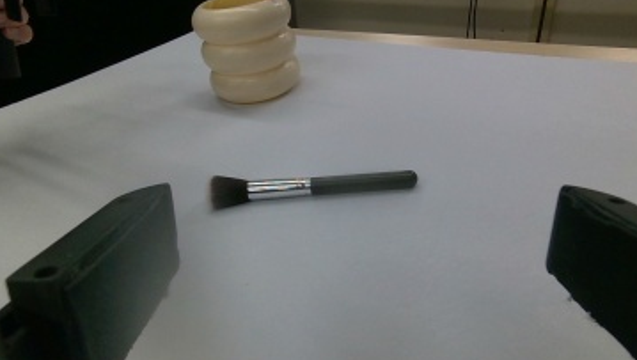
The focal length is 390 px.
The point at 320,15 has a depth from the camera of 1688 millimeters.
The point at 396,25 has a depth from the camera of 1559 millimeters.
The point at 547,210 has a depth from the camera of 230 millimeters.
